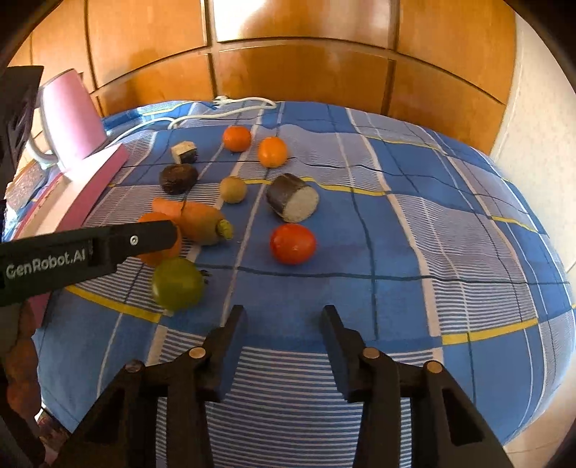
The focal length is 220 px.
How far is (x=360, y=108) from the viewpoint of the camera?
0.409 meters

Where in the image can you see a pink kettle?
(70, 117)

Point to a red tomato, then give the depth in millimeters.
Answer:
(292, 244), 142 millimeters

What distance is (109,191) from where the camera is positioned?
22.5cm

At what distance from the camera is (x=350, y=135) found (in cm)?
30.1

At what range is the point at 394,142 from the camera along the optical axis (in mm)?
298

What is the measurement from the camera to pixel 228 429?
85 mm

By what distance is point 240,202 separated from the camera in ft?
0.658

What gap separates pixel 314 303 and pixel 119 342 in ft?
0.445

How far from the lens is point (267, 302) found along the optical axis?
5.26 inches

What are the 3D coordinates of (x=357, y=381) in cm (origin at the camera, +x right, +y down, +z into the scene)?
(2.6, 4.5, 6.4)

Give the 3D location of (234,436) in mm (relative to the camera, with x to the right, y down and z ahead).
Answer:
(-25, 96, 83)

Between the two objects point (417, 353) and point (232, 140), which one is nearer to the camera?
point (417, 353)

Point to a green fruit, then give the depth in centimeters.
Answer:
(176,283), 11.5 centimeters

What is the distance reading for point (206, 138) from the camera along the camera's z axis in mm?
288

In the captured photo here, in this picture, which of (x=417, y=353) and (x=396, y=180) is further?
(x=396, y=180)

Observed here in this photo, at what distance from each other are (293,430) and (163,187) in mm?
237

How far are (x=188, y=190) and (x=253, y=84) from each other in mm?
351

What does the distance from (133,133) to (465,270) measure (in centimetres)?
61.1

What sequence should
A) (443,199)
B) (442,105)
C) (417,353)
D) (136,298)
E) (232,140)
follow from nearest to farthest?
(417,353)
(136,298)
(443,199)
(232,140)
(442,105)
